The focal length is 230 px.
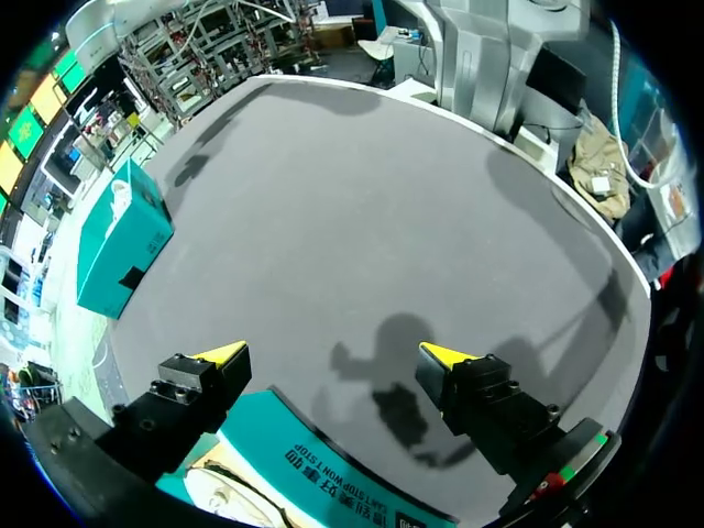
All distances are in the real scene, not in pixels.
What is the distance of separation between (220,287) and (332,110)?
47.6cm

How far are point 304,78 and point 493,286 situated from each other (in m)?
0.849

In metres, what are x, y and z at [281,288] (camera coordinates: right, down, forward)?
(-0.092, 0.036, 0.326)

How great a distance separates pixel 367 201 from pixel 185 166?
0.568 metres

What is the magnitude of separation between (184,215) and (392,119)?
519 millimetres

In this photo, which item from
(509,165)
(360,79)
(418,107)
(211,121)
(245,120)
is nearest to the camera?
(509,165)

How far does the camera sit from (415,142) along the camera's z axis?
0.398 metres

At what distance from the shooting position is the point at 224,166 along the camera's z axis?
1.549 feet

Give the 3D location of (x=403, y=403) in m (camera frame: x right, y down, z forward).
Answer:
(0.071, 0.171, 0.241)

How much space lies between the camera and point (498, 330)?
0.820 ft

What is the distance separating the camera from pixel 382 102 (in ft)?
1.555

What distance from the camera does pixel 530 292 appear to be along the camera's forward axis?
0.258 m

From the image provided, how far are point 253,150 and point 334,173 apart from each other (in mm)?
238

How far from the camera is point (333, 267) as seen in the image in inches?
12.79

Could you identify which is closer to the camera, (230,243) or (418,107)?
(230,243)

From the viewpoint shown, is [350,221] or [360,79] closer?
[350,221]

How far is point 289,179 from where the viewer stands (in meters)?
0.407

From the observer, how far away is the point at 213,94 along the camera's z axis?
1.690 meters

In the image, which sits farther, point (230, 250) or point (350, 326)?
point (230, 250)

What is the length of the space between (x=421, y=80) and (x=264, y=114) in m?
0.840

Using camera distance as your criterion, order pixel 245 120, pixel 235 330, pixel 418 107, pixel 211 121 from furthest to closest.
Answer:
pixel 211 121 > pixel 245 120 > pixel 418 107 > pixel 235 330

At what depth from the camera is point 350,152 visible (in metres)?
0.410

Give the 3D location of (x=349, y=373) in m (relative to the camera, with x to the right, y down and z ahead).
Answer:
(0.006, 0.137, 0.267)
